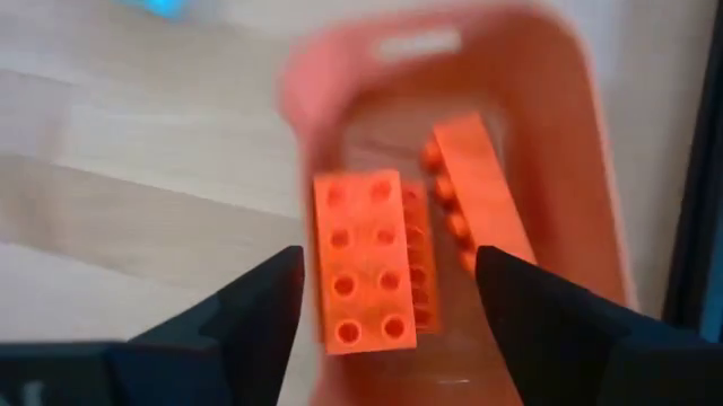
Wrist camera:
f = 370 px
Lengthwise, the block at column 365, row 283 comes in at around 65 mm.
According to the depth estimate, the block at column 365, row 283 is 134 mm from the camera.
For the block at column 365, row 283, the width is 33 mm.
